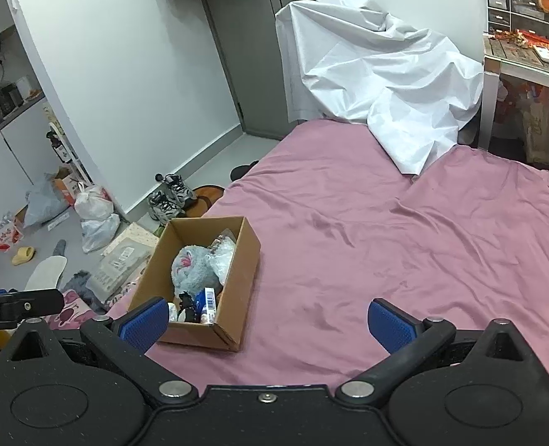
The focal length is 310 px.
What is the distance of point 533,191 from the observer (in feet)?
1.525

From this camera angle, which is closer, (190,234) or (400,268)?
(400,268)

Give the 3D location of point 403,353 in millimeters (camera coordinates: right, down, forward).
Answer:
(33, 33, 70)

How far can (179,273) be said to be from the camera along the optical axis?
47.5cm

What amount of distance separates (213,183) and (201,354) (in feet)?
3.957

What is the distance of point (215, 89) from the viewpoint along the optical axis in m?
1.604

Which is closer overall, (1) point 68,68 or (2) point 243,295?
(2) point 243,295

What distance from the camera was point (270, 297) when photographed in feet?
1.552

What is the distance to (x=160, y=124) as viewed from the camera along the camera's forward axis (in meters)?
1.421

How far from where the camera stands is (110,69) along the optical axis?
111.5cm

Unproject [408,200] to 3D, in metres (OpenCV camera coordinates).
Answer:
(0.245, -0.042, 0.532)

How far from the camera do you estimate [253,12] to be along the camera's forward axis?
1219mm

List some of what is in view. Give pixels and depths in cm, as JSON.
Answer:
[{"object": "plush", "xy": [192, 269], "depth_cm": 46.7}]

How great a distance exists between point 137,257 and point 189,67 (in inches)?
38.72

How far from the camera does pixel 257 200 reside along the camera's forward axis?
64.0 centimetres

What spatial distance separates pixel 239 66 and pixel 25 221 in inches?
66.32

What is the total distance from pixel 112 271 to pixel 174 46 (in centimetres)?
111.0

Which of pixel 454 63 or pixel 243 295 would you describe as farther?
pixel 454 63
